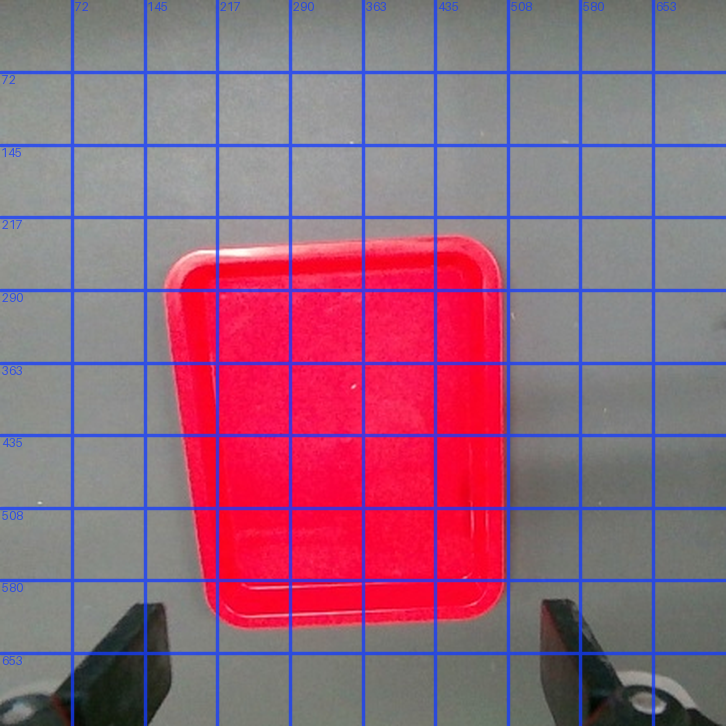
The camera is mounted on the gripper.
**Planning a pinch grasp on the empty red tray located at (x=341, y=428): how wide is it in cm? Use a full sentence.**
The span of the empty red tray located at (x=341, y=428) from edge to edge is 26.7 cm.

